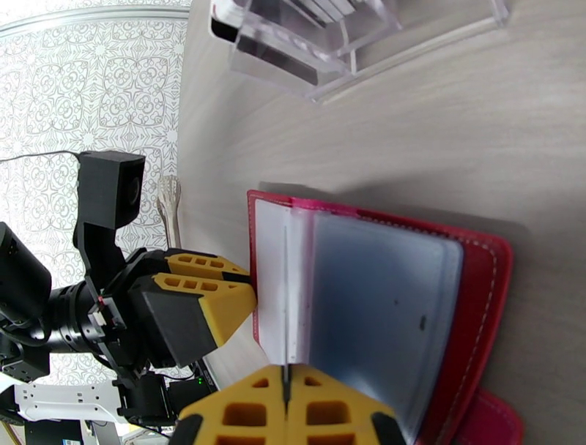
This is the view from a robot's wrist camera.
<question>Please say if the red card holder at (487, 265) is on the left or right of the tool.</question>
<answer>right</answer>
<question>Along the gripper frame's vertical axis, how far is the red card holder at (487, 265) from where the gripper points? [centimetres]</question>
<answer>up: 5.0 cm</answer>
